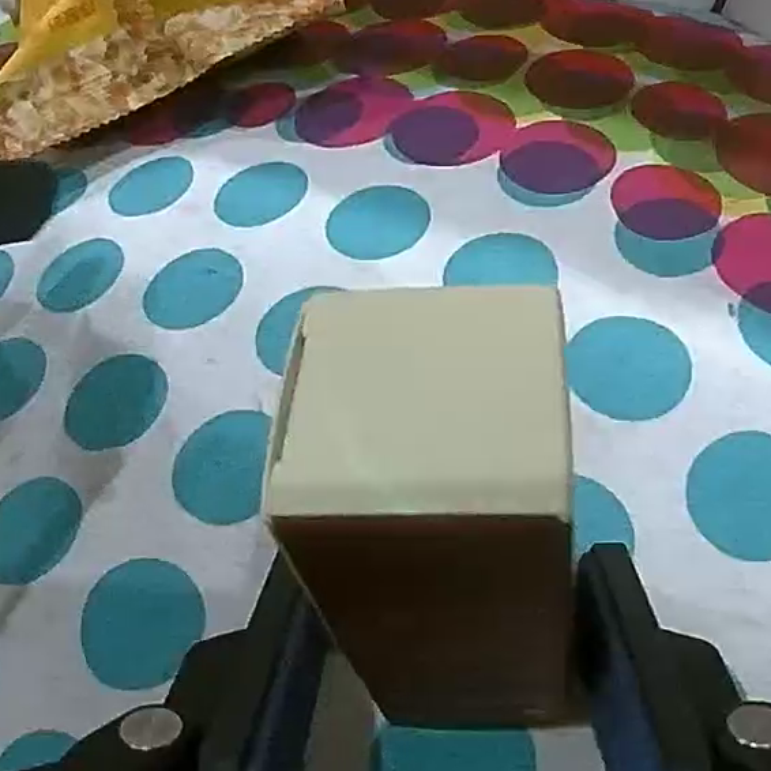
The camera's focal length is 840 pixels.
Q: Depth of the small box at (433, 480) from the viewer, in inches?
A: Around 2.9 in
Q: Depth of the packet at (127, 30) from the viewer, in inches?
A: Around 8.1 in
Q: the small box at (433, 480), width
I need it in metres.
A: Around 0.027 m
